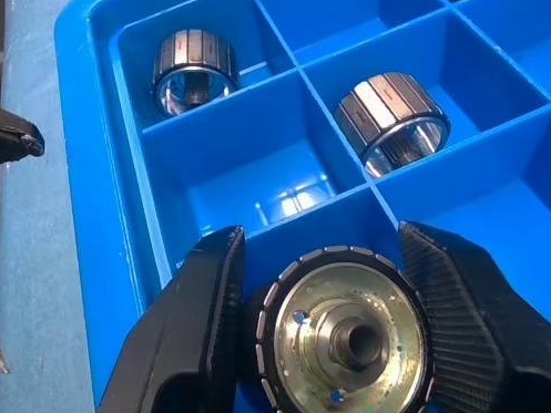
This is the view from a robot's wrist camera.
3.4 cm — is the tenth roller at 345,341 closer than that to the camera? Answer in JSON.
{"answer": false}

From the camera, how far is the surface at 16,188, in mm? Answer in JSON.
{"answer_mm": 190}

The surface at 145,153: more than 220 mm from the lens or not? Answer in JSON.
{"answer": false}

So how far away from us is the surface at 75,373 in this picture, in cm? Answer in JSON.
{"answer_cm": 14.2}

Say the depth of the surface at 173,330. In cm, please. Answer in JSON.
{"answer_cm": 6.5}

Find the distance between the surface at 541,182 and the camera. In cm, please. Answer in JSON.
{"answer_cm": 13.7}

